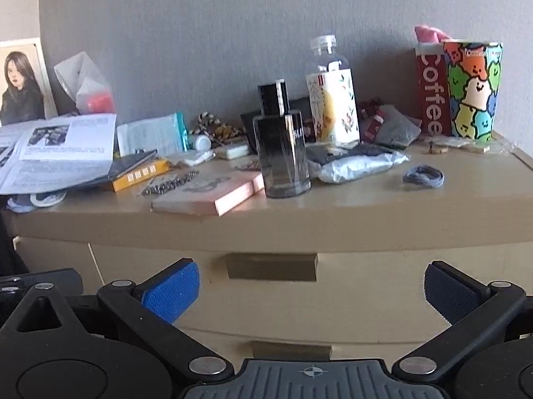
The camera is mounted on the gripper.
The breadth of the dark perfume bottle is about 0.049 m.
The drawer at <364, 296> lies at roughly 0.345 m from the camera.
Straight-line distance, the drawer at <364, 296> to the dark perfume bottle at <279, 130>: 0.187 m.
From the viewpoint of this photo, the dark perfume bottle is 0.354 m away.
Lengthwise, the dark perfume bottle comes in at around 0.116 m.
